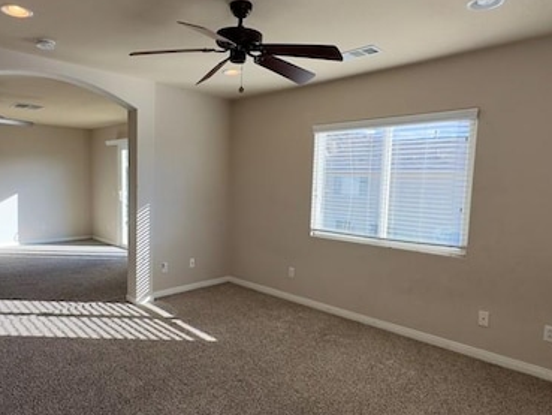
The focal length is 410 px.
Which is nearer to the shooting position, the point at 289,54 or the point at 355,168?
the point at 289,54

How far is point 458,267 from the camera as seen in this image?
3689 millimetres

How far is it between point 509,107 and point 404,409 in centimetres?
235

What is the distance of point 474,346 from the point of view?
3.62m

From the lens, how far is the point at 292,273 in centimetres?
488

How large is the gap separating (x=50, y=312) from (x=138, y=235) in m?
1.19

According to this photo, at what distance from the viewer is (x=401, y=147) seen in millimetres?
4015

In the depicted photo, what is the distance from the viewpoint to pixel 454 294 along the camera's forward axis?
3.72m

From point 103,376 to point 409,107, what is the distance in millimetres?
3384

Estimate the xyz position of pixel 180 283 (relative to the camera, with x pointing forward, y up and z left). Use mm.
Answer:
(4959, -942, 1197)

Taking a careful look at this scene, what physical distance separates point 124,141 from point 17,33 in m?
4.90

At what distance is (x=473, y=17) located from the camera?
2830 millimetres

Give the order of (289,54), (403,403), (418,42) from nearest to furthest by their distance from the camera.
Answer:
(289,54) → (403,403) → (418,42)

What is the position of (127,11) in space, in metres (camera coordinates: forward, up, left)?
(2.53, 1.24, 0.95)

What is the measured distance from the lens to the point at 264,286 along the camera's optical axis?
5163 millimetres

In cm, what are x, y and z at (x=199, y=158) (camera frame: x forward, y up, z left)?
(506, 61, 97)

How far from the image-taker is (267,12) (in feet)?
8.60

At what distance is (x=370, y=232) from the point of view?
14.0ft

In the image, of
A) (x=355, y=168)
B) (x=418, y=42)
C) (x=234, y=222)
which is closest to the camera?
(x=418, y=42)

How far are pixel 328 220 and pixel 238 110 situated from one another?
188 centimetres

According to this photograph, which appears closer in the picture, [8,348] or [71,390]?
[71,390]

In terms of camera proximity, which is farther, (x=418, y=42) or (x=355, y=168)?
(x=355, y=168)

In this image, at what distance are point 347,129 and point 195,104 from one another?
1.86 m
